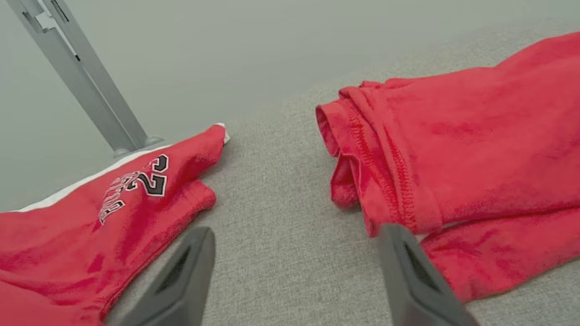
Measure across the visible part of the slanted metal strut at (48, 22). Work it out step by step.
Actual size: about 7.8 cm
Opposite edges: (30, 35), (69, 9)
Apparent size = sqrt((69 - 30)^2 + (35 - 9)^2) = 47 px
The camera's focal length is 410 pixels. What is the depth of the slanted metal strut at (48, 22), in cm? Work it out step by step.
Distance = focal length * actual size / apparent size = 410 * 7.8 / 47 = 68.0 cm
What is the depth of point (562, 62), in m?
0.245
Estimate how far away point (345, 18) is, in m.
0.695
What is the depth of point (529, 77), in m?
0.239
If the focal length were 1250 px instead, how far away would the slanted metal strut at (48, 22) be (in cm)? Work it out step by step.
Distance = focal length * actual size / apparent size = 1250 * 7.8 / 47 = 207.4 cm
